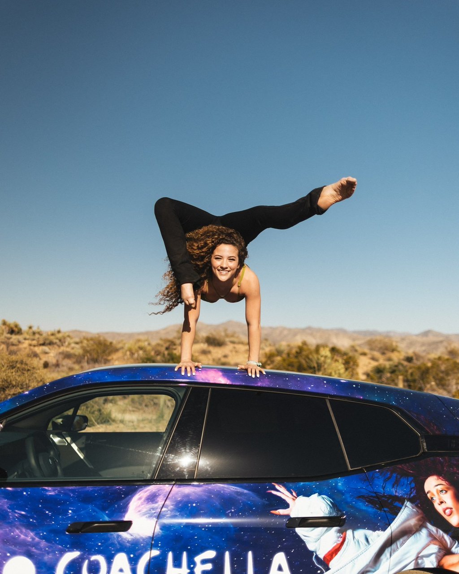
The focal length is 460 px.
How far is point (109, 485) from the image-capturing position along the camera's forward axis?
222 cm

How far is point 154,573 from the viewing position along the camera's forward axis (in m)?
2.03

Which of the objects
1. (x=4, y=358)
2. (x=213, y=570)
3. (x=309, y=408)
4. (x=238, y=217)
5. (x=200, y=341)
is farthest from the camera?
(x=200, y=341)

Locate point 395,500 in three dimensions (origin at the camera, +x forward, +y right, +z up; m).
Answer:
(2.20, 0.80, -1.03)

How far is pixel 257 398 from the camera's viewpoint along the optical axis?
246 centimetres

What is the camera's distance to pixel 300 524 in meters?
2.11

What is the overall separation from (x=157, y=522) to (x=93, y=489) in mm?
357

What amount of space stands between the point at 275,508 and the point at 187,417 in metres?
0.62

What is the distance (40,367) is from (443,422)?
1086cm

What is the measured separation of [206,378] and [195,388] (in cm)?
9

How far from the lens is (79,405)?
9.19 ft

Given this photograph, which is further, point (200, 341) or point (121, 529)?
point (200, 341)

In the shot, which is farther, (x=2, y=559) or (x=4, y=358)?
(x=4, y=358)

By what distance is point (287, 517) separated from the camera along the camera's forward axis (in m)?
2.12

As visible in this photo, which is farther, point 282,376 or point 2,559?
point 282,376

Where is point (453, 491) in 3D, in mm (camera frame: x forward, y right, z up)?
(2256, 1111, -1013)

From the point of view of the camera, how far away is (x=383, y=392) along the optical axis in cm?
255

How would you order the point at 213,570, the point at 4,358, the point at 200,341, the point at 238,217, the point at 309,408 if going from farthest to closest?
the point at 200,341 > the point at 4,358 > the point at 238,217 > the point at 309,408 > the point at 213,570

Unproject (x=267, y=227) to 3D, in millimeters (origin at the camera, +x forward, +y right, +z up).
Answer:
(4055, 337, 533)

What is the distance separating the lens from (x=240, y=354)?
24984 millimetres

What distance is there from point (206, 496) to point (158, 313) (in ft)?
7.59

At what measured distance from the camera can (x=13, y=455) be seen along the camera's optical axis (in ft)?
8.43

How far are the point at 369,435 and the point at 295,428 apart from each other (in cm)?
38
